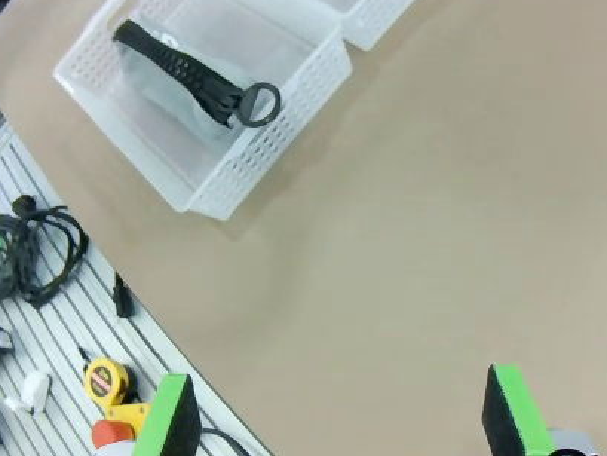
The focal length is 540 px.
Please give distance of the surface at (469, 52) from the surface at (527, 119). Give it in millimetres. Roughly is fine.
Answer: 87 mm
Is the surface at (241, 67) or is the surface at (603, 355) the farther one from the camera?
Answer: the surface at (241, 67)
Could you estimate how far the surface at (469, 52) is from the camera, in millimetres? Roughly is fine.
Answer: 464 mm
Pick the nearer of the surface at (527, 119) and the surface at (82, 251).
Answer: the surface at (527, 119)
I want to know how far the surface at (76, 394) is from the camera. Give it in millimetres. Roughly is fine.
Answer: 696 mm
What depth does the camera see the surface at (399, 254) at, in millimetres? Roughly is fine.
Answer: 440 mm
